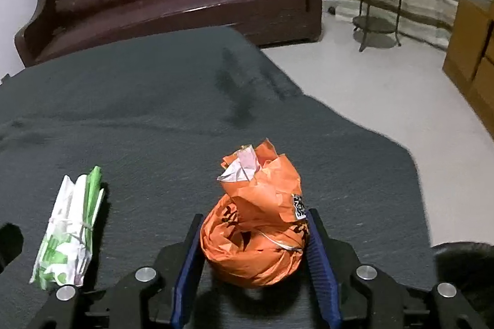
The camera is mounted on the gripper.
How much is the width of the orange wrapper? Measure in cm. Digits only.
3.5

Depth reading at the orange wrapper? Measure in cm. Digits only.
9.8

